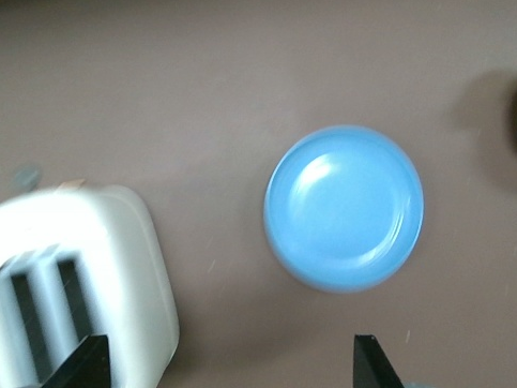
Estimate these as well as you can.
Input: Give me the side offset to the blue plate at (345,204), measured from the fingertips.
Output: 4.7 in to the right
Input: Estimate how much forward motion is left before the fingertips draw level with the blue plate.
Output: ~14.5 in
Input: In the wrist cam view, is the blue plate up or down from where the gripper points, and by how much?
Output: 0.3 in up
